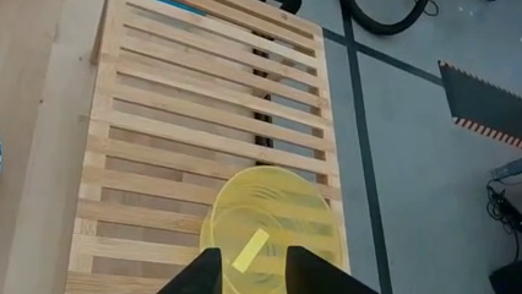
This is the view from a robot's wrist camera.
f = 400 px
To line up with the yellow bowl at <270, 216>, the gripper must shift right.
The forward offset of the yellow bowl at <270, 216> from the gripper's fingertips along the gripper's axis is 223 mm.
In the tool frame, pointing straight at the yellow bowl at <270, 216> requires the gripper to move down.
